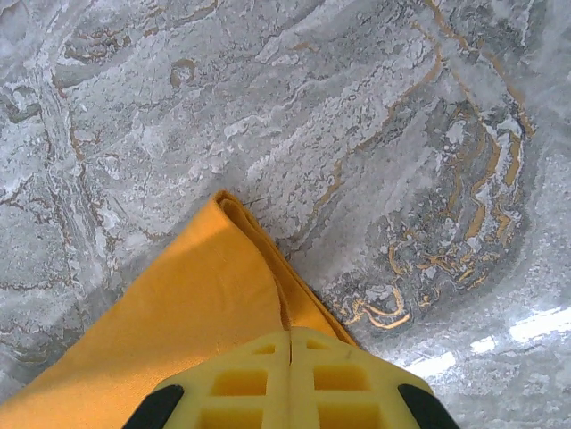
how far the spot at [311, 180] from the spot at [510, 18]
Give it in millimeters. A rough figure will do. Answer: 90
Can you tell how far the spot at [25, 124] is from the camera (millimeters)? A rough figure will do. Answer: 192
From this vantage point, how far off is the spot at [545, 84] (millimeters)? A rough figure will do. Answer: 119
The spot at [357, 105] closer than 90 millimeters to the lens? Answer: No.
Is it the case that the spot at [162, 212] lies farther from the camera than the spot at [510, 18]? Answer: Yes.
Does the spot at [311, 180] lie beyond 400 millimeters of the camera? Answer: No.
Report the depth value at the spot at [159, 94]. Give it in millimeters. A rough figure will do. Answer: 164
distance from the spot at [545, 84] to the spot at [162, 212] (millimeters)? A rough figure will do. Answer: 168
